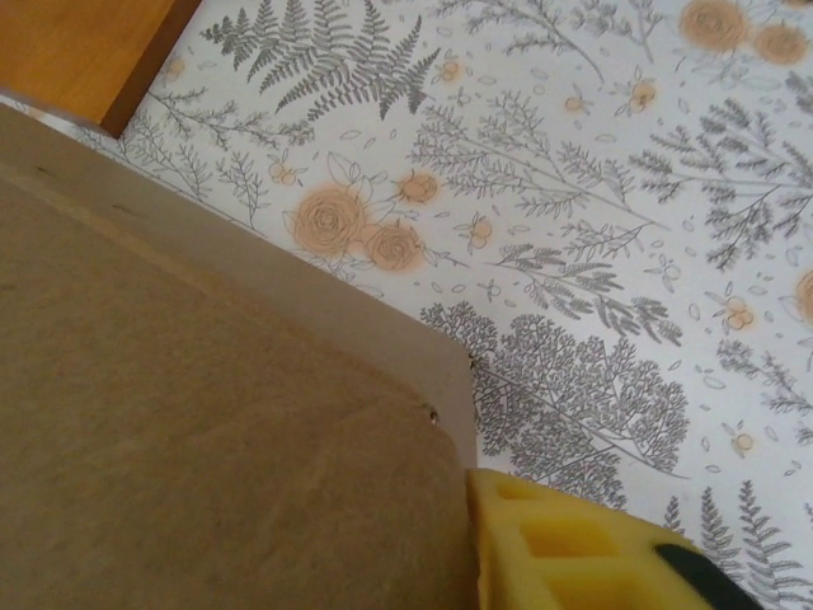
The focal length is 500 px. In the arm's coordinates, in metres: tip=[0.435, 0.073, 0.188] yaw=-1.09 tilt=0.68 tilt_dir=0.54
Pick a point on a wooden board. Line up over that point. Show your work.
Wooden board: pixel (83, 60)
Spot straight below the gripper: (428, 451)
Error right in the picture ≈ -0.211 m
Error up in the picture ≈ 0.238 m
Picture right, in the arm's axes = (cos(yaw), sin(yaw)) = (cos(-1.09), sin(-1.09)) = (0.462, -0.887)
Picture up, in the arm's axes = (-sin(yaw), cos(yaw)) = (0.887, 0.462)
Move = error right × picture right + error up × picture up = -0.211 × (0.462, -0.887) + 0.238 × (0.887, 0.462) = (0.114, 0.297) m
Target = tip + move = (0.435, 0.073) + (0.114, 0.297) = (0.549, 0.370) m
Distance to move = √(0.114² + 0.297²) = 0.318 m
Lined up already (within 0.02 m)? 0.318 ≥ 0.02, so no
